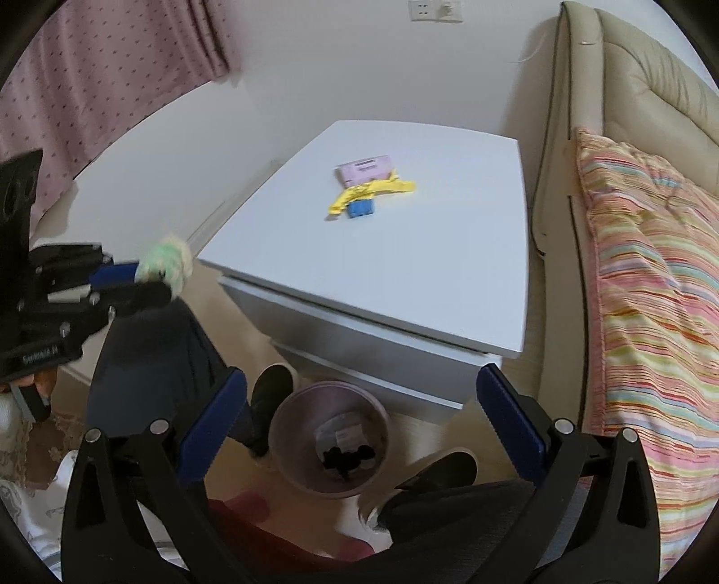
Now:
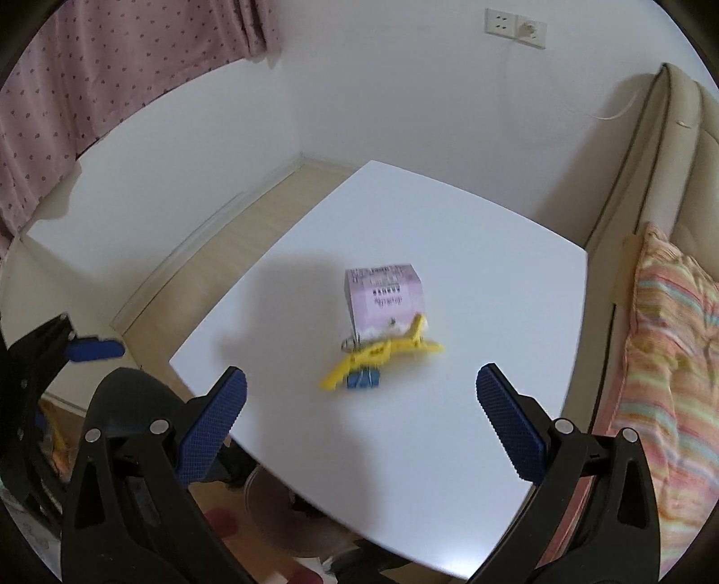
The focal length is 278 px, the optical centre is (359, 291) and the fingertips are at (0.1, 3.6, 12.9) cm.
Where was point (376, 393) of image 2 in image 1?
[370, 217]
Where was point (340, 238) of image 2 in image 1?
[326, 157]
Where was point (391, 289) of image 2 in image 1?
[368, 161]
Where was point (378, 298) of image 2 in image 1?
[360, 167]
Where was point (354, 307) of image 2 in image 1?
[344, 175]
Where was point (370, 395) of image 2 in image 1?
[366, 220]
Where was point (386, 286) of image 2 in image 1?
[364, 161]
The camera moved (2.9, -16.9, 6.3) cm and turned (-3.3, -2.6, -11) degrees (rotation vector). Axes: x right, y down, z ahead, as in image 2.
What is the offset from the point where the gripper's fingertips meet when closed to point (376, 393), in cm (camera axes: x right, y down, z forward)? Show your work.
In image 1: (370, 217)
Lens distortion: small
With the camera's turn undone = (370, 217) rotated by (3.3, 2.6, 11) degrees = (399, 204)
Disparity in y = 204 - 393 = -189 px
Pixels from centre = 204 - 291 = -87 px
Depth = (focal length * move down - pixels from centre * move ahead) / disparity = (278 * (-16.9) - (-87) * 6.3) / (-189) = (-4698.2 - (-548.1)) / (-189) = -4150.1 / (-189) = 22.0 cm
Right of the camera: about 1.4 cm
Down from the camera: about 8.5 cm
Offset = (right, down, depth) - fingertips = (1.4, 8.5, 22.0) - (0.1, 3.6, 12.9) = (1.3, 4.9, 9.1) cm
Would closing now pinch that exact spot? no
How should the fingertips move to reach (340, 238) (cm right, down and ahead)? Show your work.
In image 1: (326, 157)
Lens distortion: too large to triangulate
Estimated depth: about 30.7 cm
Right of the camera = (x - centre x) * depth / focal length = (340 - 359) * 30.7 / 278 = -2.1 cm
Down from the camera = (y - centre y) * depth / focal length = (238 - 291) * 30.7 / 278 = -5.9 cm
Offset = (right, down, depth) - fingertips = (-2.1, -5.9, 30.7) - (0.1, 3.6, 12.9) = (-2.2, -9.5, 17.8) cm
Would closing now pinch that exact spot? no
